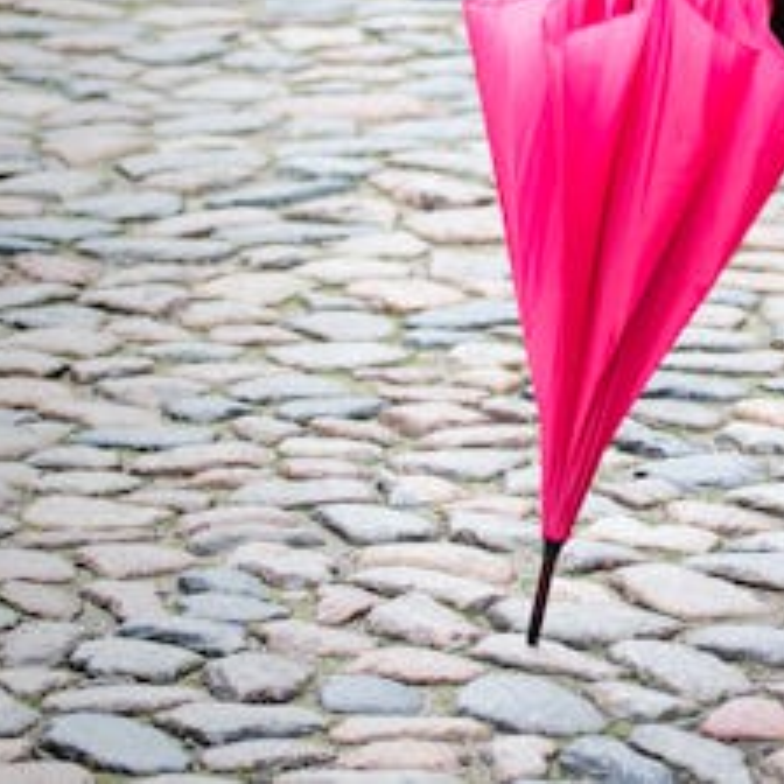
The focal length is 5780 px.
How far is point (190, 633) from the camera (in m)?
7.43
